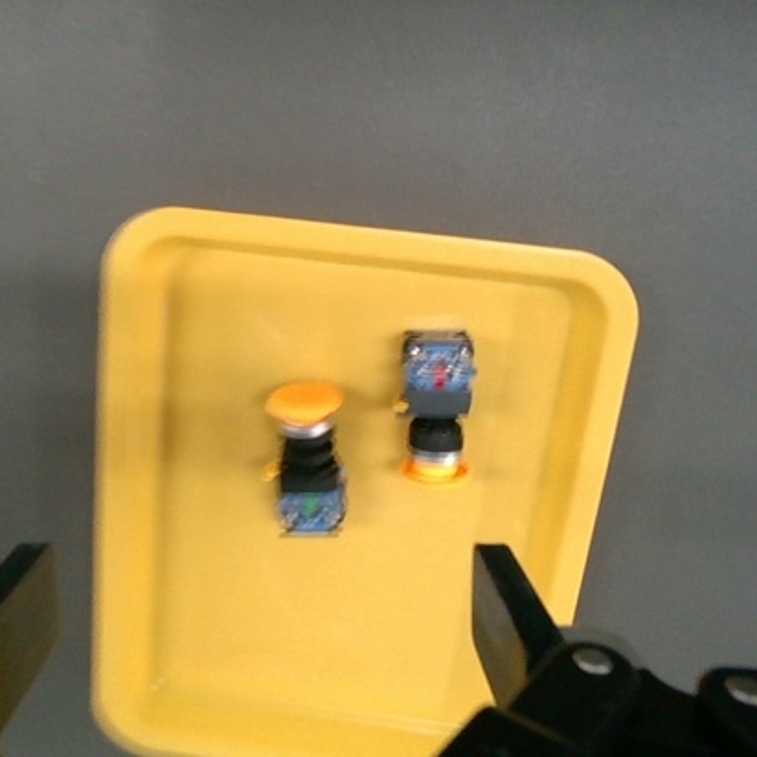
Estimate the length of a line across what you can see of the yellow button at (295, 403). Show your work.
True span ≈ 3.8 cm
Edges: (267, 403), (340, 403)
Span in pixels = 340 - 267 = 73 px
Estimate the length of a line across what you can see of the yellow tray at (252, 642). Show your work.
True span ≈ 26.9 cm
Edges: (98, 477), (597, 506)
Span in pixels = sqrt((597 - 98)^2 + (506 - 477)^2) = 500 px
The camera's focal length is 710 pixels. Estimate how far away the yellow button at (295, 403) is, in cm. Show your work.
Distance = focal length * true span / span in pixels = 710 * 3.8 / 73 = 37.0 cm
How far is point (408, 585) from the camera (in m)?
0.422
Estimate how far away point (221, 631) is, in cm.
44.0
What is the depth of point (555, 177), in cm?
36.1
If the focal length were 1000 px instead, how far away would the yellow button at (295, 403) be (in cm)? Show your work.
Distance = focal length * true span / span in pixels = 1000 * 3.8 / 73 = 52.1 cm
